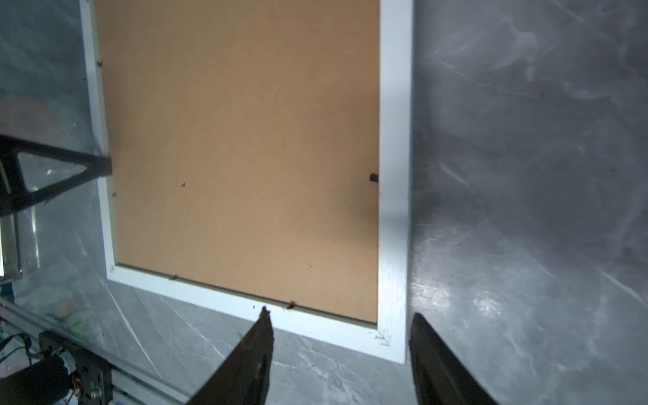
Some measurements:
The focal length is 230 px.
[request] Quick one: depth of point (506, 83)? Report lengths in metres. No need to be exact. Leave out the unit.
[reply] 0.13
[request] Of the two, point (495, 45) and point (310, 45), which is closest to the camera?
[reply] point (495, 45)
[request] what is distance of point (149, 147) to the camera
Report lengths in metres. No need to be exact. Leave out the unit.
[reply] 0.23
